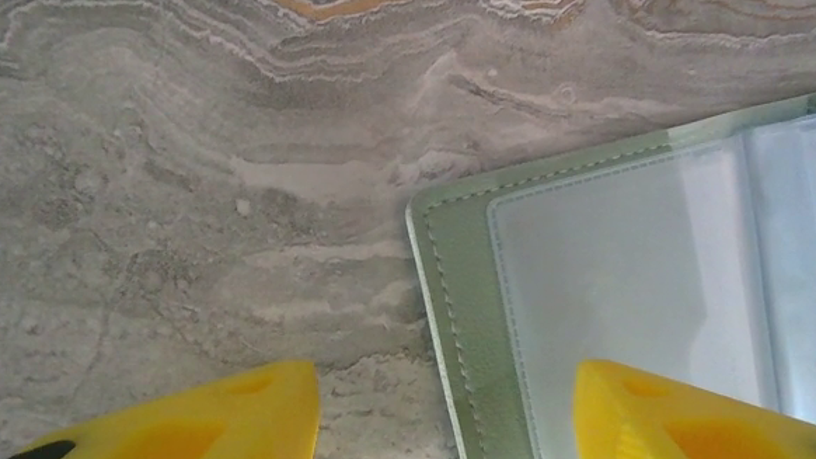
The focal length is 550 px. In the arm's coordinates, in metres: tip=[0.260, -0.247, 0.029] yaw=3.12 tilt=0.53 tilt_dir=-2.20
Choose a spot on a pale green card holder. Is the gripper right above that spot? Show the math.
Pale green card holder: at (703, 253)
Going straight down, the gripper lands at: (419, 360)
Offset right in the image: about 0.067 m
Offset up in the image: about 0.018 m
Image right, in the arm's axes = (cos(yaw), sin(yaw)) = (cos(3.12), sin(3.12)) = (-1.000, 0.022)
Image up, in the arm's axes = (-sin(yaw), cos(yaw)) = (-0.022, -1.000)
Move = offset right * image right + offset up * image up = 0.067 * (-1.000, 0.022) + 0.018 * (-0.022, -1.000) = (-0.067, -0.017) m
New position = tip + move = (0.260, -0.247) + (-0.067, -0.017) = (0.193, -0.264) m
Length of the move = sqrt((-0.067)^2 + (-0.017)^2) = 0.069 m
Lined up (within 0.02 m)? 0.069 >= 0.02, so no
